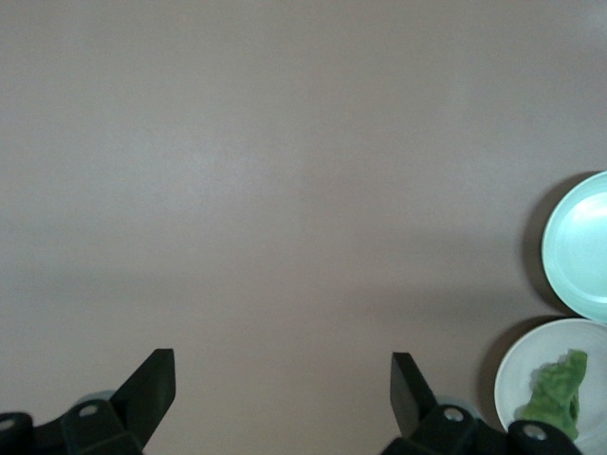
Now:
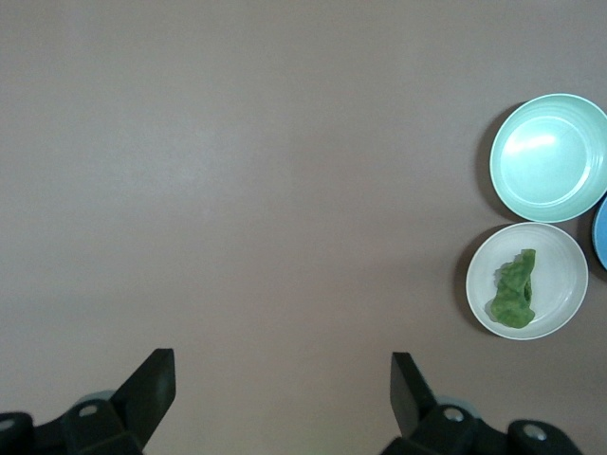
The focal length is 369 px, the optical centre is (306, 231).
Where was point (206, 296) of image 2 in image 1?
[179, 348]
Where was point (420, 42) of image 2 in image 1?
[475, 84]
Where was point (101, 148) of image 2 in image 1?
[83, 158]
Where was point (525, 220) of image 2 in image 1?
[579, 316]
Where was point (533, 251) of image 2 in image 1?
[584, 355]
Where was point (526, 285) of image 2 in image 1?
[573, 399]
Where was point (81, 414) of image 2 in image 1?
on the gripper
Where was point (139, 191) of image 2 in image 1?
[119, 214]
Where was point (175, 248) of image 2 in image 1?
[151, 287]
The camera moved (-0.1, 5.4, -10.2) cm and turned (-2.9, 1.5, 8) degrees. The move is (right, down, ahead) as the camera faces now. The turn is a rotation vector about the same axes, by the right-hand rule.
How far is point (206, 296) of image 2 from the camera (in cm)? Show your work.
In image 1: (179, 348)
Lens distortion: small
Without the rotation = (179, 348) rotated by (2.9, -1.5, -8) degrees = (186, 346)
Shift in y = 346 - 296 = 50 px
Pixels from centre = 346 - 231 = 115 px
Depth = (focal length * move down - pixels from centre * move ahead) / shift = (369 * 5.4 - 115 * (-10.2)) / 50 = (1992.6 - (-1173)) / 50 = 3165.6 / 50 = 63.3 cm
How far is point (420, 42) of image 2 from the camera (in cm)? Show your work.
In image 1: (475, 84)
Lens distortion: small
Without the rotation = (475, 84) rotated by (2.9, -1.5, -8) degrees = (444, 42)
Shift in x = 444 - 420 = 24 px
Pixels from centre = 444 - 306 = 138 px
Depth = (focal length * move right - pixels from centre * move ahead) / shift = (369 * (-0.1) - 138 * (-10.2)) / 24 = (-36.9 - (-1407.6)) / 24 = 1370.7 / 24 = 57.1 cm
